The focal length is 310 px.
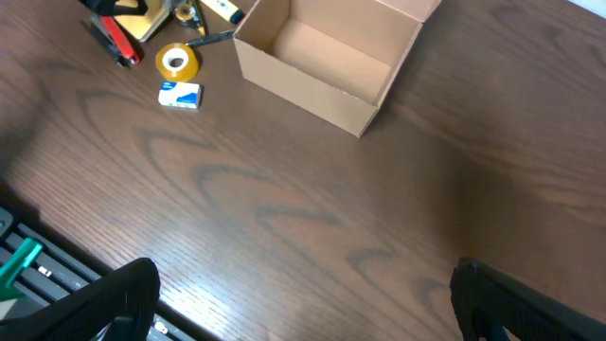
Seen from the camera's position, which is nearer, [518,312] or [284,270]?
[518,312]

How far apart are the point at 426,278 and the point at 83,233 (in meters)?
0.448

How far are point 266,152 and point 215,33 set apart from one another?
20.2 centimetres

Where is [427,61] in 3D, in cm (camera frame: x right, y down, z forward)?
(19.8, -16.8, 47.5)

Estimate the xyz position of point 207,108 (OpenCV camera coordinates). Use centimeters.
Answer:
(-13.3, -8.7, 44.0)

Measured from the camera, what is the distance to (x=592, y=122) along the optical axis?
46.3 centimetres

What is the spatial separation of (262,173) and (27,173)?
0.313 metres

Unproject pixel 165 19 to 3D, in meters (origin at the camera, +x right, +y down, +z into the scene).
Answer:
(-0.208, -0.231, 0.470)

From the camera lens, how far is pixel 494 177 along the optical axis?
435 mm

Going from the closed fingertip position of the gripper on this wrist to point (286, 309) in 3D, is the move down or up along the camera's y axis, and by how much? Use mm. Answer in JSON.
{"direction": "down", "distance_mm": 140}

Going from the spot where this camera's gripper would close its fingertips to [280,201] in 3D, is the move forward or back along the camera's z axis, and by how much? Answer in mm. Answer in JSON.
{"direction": "forward", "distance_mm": 319}

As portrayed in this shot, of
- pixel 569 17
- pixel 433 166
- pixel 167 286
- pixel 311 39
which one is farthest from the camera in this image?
pixel 569 17

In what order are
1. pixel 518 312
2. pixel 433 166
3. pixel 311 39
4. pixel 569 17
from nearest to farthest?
pixel 518 312
pixel 433 166
pixel 311 39
pixel 569 17

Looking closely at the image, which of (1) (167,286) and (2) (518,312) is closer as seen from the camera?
(2) (518,312)

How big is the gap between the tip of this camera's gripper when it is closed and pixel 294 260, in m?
0.313

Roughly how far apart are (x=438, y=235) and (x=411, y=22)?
10.94 inches

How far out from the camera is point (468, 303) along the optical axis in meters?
0.082

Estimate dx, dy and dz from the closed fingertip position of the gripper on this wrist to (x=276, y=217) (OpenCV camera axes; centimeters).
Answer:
(-3.2, 2.9, 31.4)

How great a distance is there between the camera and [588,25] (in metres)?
0.505

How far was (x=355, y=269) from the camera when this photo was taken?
397mm

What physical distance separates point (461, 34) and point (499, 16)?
0.079 metres

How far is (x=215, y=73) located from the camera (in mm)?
453

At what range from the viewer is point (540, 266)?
40.9 centimetres

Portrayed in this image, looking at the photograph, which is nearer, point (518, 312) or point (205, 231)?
point (518, 312)

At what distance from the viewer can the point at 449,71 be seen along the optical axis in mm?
473

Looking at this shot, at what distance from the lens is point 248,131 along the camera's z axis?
435 mm
